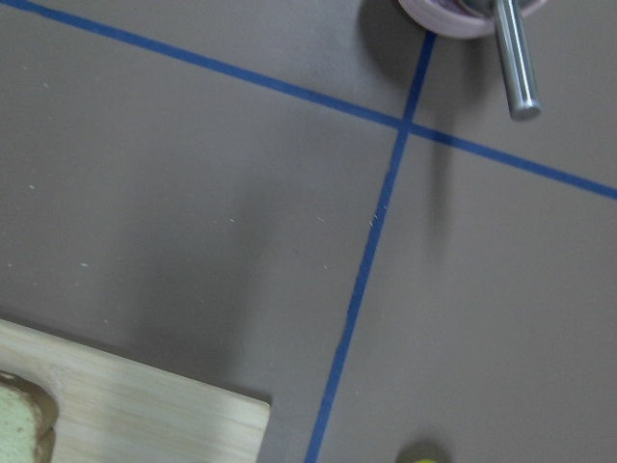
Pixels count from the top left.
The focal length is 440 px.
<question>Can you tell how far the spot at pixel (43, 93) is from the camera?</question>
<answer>About 36.2 cm.</answer>
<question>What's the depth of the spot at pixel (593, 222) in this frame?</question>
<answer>About 38.6 cm.</answer>
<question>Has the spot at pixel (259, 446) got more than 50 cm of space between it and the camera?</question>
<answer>No.</answer>
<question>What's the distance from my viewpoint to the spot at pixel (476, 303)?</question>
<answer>About 37.7 cm.</answer>
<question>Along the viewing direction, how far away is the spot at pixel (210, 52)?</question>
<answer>About 37.2 cm.</answer>
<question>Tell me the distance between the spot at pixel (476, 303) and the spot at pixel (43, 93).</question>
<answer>About 39.9 cm.</answer>
